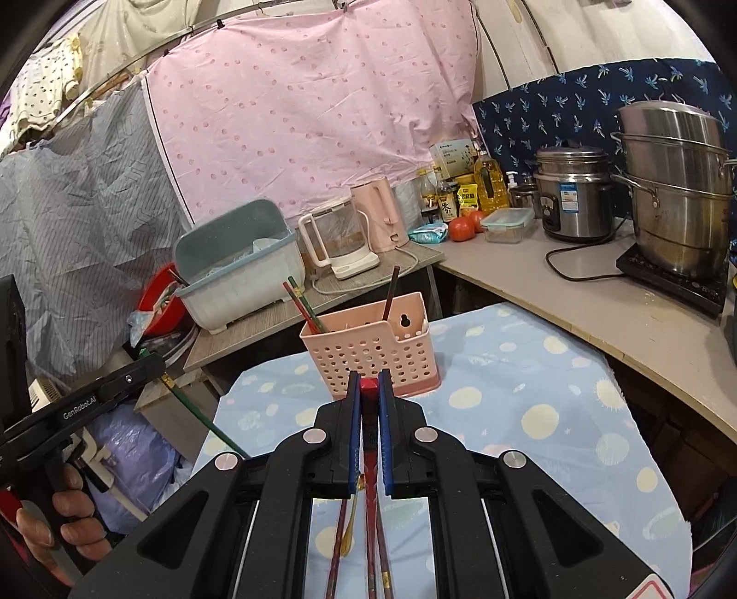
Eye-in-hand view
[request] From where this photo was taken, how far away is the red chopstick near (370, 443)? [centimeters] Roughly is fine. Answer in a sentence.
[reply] Along the camera's viewing axis, the red chopstick near (370, 443) is 11 cm out.
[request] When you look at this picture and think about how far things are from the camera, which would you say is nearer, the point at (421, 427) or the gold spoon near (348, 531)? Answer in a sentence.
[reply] Of the point at (421, 427) and the gold spoon near (348, 531), the camera is closer to the point at (421, 427).
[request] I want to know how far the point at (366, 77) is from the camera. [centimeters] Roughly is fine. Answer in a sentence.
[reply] The point at (366, 77) is at a depth of 86 cm.
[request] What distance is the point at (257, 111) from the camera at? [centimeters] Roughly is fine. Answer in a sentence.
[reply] The point at (257, 111) sits 77 cm from the camera.
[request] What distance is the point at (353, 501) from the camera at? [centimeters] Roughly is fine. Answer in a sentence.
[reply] The point at (353, 501) sits 30 cm from the camera.
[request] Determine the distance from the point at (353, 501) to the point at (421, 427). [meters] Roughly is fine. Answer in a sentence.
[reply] A straight line from the point at (353, 501) to the point at (421, 427) would be 0.30 m long.
